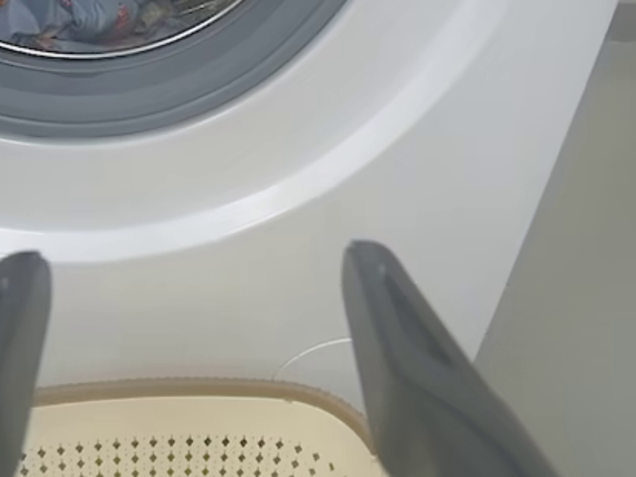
What depth does the camera see pixel <323, 318> at?
a) 54 centimetres b) 118 centimetres

a

How far does pixel <28, 0> lie from the point of view of this shot?
a) 21 centimetres b) 78 centimetres c) 51 centimetres d) 33 centimetres

c

Which of pixel <247, 186> and pixel <264, 343> is the camera farther from?
a) pixel <264, 343> b) pixel <247, 186>

a

Estimate the camera's range to pixel <240, 471>.
a) 55 centimetres b) 89 centimetres c) 143 centimetres d) 34 centimetres

a

Tell me the distance from the viewpoint to pixel <443, 153>.
a) 47 centimetres b) 22 centimetres

a

From the camera, how far is pixel <162, 107>?
a) 16 centimetres b) 68 centimetres c) 42 centimetres d) 26 centimetres

c

Could you tell me how far apart pixel <162, 107> and pixel <240, 471> really are?
a) 28 centimetres b) 16 centimetres

a

